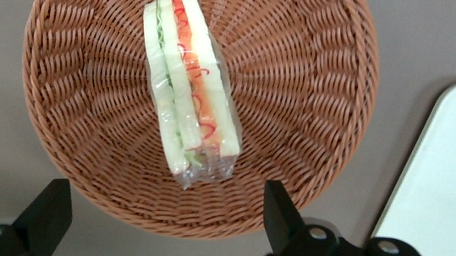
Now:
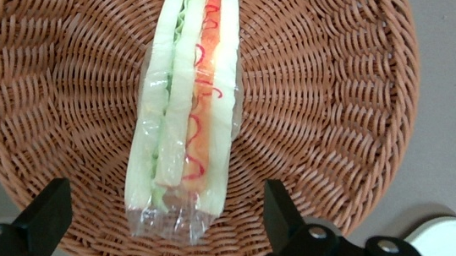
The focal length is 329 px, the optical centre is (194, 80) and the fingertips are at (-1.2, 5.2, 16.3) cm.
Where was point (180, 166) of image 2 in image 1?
[197, 132]
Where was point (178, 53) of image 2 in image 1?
[167, 56]
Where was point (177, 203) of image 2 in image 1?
[204, 157]
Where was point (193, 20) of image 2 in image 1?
[169, 27]
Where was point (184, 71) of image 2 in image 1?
[176, 67]
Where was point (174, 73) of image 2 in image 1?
[170, 71]
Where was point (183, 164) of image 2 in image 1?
[199, 130]
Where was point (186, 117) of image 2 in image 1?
[189, 98]
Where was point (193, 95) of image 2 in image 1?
[189, 81]
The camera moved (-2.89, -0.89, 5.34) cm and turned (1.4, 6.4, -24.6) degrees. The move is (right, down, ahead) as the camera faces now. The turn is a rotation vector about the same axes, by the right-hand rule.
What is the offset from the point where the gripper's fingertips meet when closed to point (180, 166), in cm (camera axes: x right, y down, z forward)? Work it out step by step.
Same point in image 1: (197, 132)
Lens distortion: small
Without the rotation = (197, 132) rotated by (-1.4, -6.4, 24.6) degrees = (137, 129)
Disparity in x = 137 − 180 = -43 px
Pixels from centre = 137 − 194 = -57 px
Depth = (focal length × move right − pixels from centre × move ahead) / disparity = (329 × (-2.89) − (-57) × 5.34) / (-43) = (-950.81 − (-304.38)) / (-43) = -646.43 / (-43) = 15.0 cm
Right of the camera = (x − centre x) × depth / focal length = (180 − 194) × 15.0 / 329 = -0.6 cm
Down from the camera = (y − centre y) × depth / focal length = (166 − 80) × 15.0 / 329 = 3.9 cm
Offset = (right, down, depth) − fingertips = (-0.6, 3.9, 15.0) − (-1.2, 5.2, 16.3) = (0.6, -1.3, -1.3) cm
Would the fingertips close on that exact spot? maybe
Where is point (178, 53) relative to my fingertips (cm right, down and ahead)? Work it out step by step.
Same point in image 1: (167, 56)
Lens distortion: small
Without the rotation = (167, 56) rotated by (-1.4, -6.4, 24.6) degrees = (142, 47)
Disparity in x = 142 − 178 = -36 px
Pixels from centre = 142 − 194 = -52 px
Depth = (focal length × move right − pixels from centre × move ahead) / disparity = (329 × (-2.89) − (-52) × 5.34) / (-36) = (-950.81 − (-277.68)) / (-36) = -673.13 / (-36) = 18.7 cm
Right of the camera = (x − centre x) × depth / focal length = (178 − 194) × 18.7 / 329 = -0.9 cm
Down from the camera = (y − centre y) × depth / focal length = (53 − 80) × 18.7 / 329 = -1.5 cm
Offset = (right, down, depth) − fingertips = (-0.9, -1.5, 18.7) − (-1.2, 5.2, 16.3) = (0.3, -6.7, 2.4) cm
Would the fingertips close on that exact spot? no
